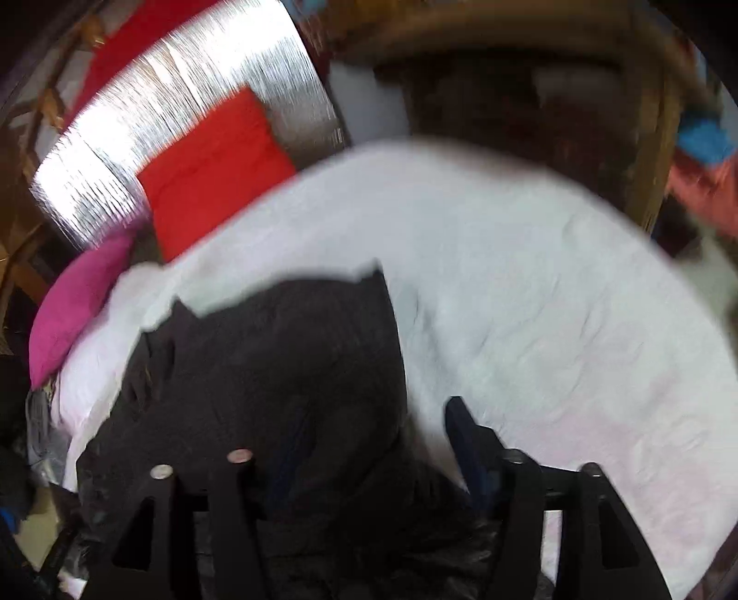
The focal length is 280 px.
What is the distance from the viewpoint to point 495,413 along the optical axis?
15.6 cm

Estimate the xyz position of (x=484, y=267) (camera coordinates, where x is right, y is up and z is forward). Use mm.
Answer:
(94, 48, 223)

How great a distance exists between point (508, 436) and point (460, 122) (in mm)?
866

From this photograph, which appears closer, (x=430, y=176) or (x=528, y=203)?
(x=528, y=203)

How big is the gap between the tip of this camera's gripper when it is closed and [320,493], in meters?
0.064

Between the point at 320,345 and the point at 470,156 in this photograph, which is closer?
the point at 320,345

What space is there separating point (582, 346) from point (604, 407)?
46 millimetres

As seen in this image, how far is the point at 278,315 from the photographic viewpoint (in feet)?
0.752

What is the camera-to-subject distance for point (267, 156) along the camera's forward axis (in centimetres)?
55.6

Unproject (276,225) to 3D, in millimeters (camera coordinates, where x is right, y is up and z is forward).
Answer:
(-145, 150, 394)

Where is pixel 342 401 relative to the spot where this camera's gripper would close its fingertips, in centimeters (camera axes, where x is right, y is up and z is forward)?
(-1.9, -1.0, 3.6)

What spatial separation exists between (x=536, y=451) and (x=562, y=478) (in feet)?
0.259

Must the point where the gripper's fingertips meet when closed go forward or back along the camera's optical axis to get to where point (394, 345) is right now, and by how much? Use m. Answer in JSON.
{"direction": "forward", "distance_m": 0.057}

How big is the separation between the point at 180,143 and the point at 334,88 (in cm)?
47.2

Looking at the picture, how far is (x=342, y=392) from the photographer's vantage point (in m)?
0.169

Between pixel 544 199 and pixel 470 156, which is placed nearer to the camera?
pixel 544 199

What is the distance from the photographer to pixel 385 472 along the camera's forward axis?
0.142 m

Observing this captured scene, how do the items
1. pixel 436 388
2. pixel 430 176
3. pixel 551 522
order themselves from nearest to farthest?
1. pixel 551 522
2. pixel 436 388
3. pixel 430 176

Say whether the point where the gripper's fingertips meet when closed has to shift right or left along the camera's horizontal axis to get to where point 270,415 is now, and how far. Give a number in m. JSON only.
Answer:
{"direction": "left", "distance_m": 0.071}

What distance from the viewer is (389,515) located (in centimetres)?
12.4

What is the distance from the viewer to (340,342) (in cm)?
18.6

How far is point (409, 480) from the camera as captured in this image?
0.137 meters

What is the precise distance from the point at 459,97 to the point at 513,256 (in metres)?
0.706

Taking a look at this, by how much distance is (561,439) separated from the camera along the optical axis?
0.429 ft

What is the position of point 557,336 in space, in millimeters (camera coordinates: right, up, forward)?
(130, -9, 169)

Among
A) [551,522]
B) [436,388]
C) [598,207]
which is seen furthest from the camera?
[598,207]
